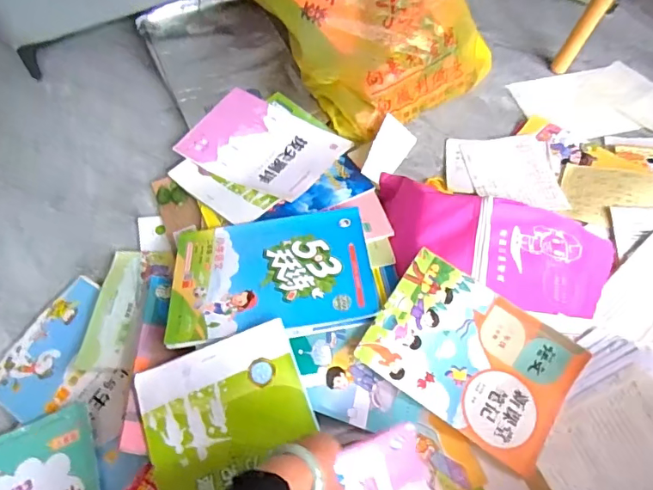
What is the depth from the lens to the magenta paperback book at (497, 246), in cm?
75.1
